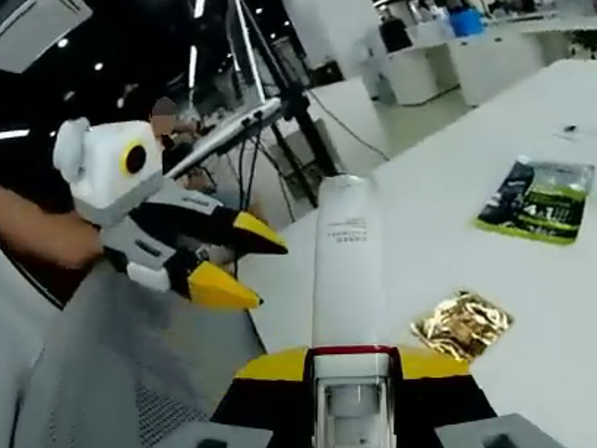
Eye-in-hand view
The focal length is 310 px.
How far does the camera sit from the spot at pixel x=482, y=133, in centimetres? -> roughly 46.2 centimetres
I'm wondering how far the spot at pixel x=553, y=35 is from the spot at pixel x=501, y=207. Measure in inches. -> roughly 125.1 inches
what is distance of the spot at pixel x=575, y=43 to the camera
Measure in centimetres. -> roughly 192.3 centimetres
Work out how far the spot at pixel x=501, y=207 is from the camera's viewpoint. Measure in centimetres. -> roughly 29.2 centimetres
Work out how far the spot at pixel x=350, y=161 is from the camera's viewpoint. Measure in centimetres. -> roughly 204.9 centimetres
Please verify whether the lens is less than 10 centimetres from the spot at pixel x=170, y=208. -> no
